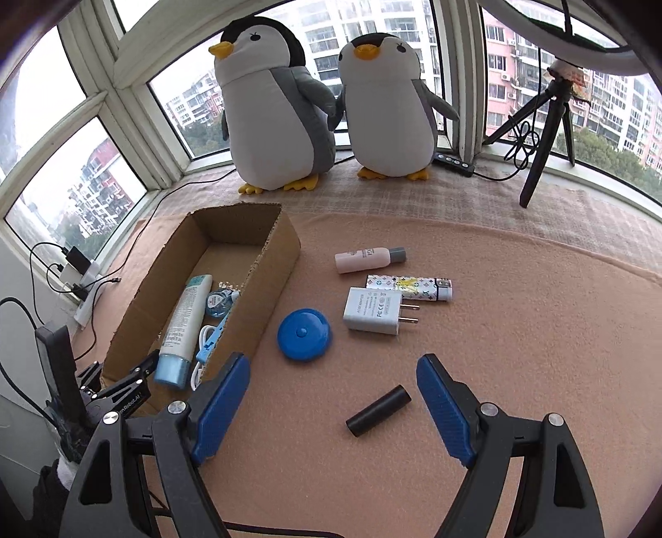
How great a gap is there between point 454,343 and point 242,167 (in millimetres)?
389

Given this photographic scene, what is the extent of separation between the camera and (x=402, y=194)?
0.317m

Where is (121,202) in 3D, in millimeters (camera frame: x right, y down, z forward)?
(-574, -231, 486)

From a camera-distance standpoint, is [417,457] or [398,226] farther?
[398,226]

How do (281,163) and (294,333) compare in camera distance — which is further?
(281,163)

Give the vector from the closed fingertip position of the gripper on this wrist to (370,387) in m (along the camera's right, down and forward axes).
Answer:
(0.030, 0.046, 0.068)

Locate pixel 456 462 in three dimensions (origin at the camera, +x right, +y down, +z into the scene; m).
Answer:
(0.095, 0.134, 0.145)

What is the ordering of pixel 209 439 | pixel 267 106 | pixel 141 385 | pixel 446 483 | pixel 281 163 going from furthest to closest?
pixel 281 163 → pixel 267 106 → pixel 141 385 → pixel 446 483 → pixel 209 439

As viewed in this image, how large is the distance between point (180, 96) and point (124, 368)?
594 mm

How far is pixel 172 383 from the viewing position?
0.202 m

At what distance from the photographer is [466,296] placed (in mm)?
219

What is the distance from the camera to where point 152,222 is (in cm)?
48.0

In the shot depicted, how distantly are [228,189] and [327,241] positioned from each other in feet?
0.942

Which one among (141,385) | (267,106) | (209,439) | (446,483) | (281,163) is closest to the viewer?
(209,439)

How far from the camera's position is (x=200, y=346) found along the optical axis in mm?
229

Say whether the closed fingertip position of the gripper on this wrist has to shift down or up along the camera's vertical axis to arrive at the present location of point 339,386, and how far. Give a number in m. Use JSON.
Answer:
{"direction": "down", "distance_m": 0.047}

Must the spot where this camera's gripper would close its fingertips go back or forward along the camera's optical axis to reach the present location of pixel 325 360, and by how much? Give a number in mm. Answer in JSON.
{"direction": "forward", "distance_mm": 90}

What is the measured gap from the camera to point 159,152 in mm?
487

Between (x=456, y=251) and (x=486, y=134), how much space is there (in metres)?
0.251

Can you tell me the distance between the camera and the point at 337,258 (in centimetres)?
25.3

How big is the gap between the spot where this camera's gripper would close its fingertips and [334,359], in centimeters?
9.3

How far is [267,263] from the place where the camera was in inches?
9.00

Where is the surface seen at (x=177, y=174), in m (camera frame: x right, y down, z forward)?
(-0.430, -0.313, 0.562)

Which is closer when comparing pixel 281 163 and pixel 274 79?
pixel 274 79

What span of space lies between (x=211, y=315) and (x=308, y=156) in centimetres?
25.6

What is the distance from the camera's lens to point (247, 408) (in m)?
0.209

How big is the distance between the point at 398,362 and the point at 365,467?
0.092 metres
